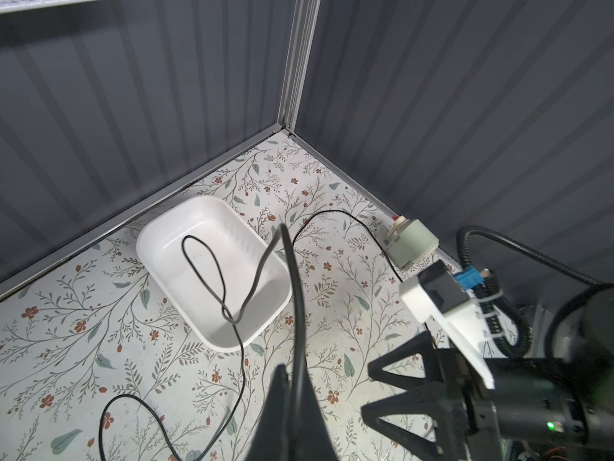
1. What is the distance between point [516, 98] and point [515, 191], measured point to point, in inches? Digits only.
6.0
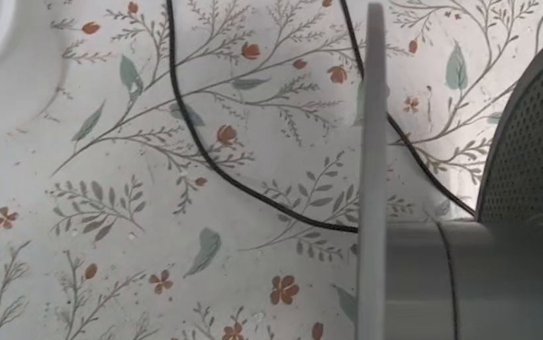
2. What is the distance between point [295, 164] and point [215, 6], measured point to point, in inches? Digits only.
4.3
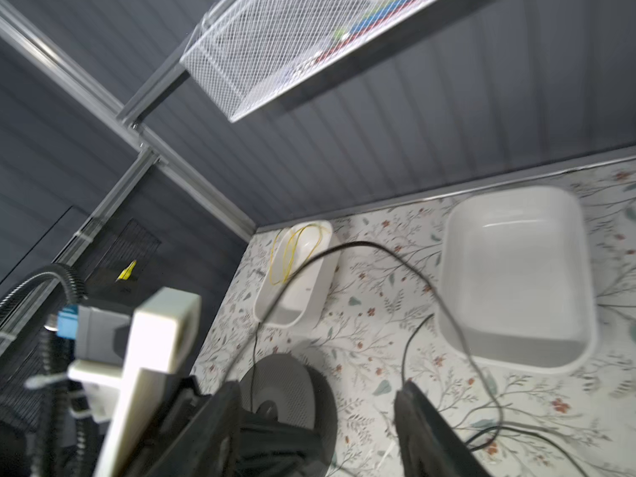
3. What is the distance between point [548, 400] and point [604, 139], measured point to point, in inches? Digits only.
15.3
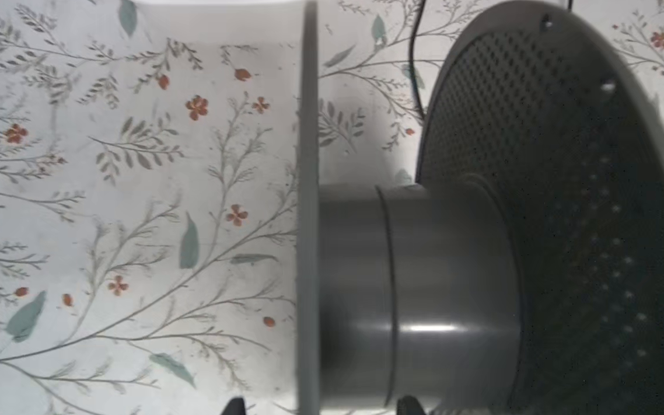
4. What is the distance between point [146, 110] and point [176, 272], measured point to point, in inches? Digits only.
4.4
